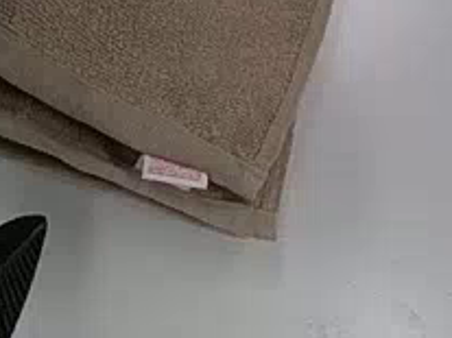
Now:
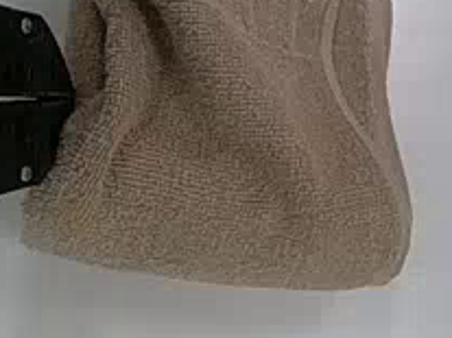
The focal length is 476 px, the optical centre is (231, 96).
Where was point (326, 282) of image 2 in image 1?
moved
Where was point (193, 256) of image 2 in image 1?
moved
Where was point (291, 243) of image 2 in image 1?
moved
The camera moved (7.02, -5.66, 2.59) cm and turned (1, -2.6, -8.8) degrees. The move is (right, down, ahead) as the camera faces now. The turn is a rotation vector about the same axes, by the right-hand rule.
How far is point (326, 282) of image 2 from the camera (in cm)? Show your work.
Match in image 1: it moved, so can't triangulate
Depth by eye ≈ 21.1 cm
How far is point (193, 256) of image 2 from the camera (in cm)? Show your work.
Match in image 1: it moved, so can't triangulate
Depth by eye ≈ 18.7 cm
